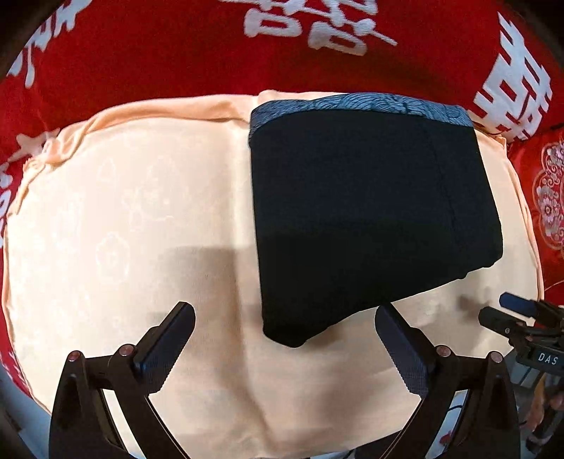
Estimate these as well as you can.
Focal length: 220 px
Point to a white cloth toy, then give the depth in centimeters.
not in this picture

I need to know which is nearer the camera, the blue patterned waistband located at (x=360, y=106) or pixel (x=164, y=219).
blue patterned waistband located at (x=360, y=106)

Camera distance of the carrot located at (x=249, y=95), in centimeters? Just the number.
not found

